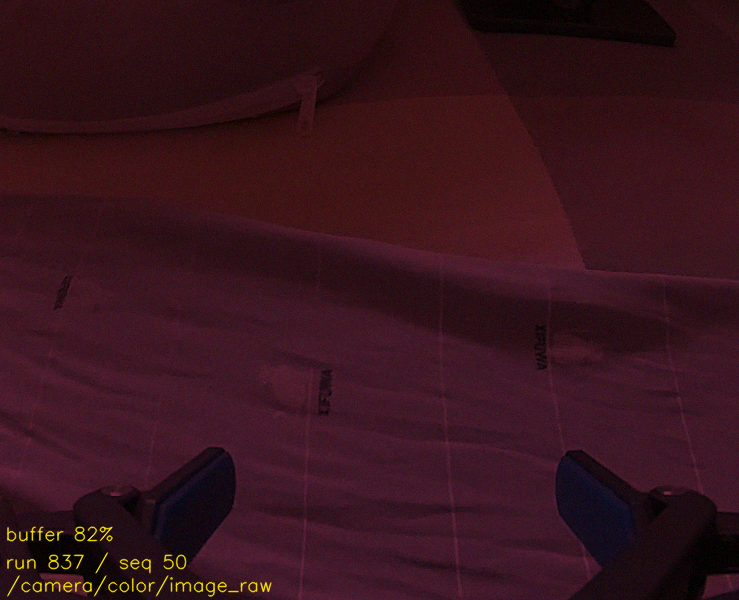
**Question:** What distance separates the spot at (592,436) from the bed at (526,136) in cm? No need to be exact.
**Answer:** 17

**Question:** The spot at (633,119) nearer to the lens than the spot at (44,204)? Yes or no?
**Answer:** No

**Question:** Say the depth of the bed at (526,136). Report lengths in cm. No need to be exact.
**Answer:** 30

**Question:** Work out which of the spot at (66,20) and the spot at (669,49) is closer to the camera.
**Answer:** spot at (66,20)

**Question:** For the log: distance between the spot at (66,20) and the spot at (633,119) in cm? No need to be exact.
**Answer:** 33

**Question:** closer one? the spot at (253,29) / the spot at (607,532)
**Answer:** spot at (607,532)

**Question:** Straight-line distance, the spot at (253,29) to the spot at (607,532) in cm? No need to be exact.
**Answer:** 28

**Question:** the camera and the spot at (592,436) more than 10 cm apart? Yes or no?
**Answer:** Yes

